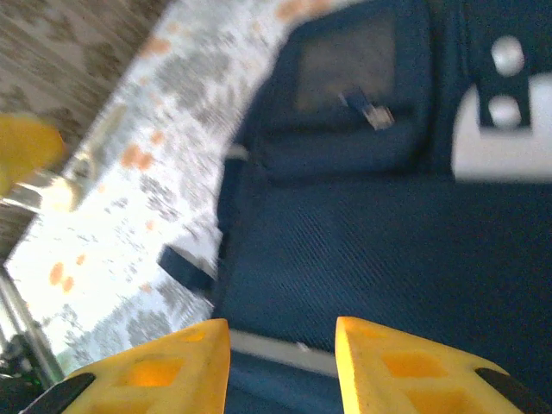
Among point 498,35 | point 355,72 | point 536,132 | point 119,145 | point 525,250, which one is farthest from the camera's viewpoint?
point 119,145

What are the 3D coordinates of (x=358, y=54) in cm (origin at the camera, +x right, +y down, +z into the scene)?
(6.2, -11.8, 26.0)

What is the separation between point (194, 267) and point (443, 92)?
0.902ft

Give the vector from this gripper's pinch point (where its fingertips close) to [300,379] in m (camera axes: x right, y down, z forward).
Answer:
(0.009, 0.041, 0.056)

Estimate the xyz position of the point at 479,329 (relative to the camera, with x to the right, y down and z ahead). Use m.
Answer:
(0.082, 0.050, 0.136)

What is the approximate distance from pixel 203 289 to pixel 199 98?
26.6 cm

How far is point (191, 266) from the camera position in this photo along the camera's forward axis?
0.356m

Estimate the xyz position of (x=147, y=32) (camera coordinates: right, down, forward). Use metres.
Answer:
(-0.256, -0.341, 0.653)

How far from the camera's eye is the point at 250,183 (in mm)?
261

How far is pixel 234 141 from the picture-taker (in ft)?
1.110

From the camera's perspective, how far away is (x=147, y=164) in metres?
0.474

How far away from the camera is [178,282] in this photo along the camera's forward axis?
1.230ft

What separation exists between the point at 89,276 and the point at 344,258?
40.8cm

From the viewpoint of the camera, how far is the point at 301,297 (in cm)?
17.4

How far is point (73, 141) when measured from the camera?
0.633 meters

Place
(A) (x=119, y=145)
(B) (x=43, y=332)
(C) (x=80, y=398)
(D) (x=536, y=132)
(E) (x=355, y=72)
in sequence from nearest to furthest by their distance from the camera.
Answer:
(C) (x=80, y=398) < (D) (x=536, y=132) < (E) (x=355, y=72) < (B) (x=43, y=332) < (A) (x=119, y=145)

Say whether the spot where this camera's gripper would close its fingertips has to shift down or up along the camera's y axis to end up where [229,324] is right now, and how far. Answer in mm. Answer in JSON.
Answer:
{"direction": "down", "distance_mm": 30}

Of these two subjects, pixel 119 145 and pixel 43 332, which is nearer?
pixel 43 332

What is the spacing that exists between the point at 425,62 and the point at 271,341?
0.200m

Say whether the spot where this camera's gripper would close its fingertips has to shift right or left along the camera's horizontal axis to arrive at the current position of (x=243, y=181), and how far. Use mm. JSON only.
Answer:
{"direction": "left", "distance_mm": 29}

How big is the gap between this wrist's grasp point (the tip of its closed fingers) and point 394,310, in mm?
78

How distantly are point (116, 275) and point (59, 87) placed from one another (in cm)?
38.0

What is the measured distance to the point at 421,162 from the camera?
0.641 ft

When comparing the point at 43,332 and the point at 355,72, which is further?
the point at 43,332

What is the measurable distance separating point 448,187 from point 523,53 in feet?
0.317

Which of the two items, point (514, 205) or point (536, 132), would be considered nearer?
point (514, 205)

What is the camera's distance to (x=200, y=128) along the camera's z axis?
1.460ft
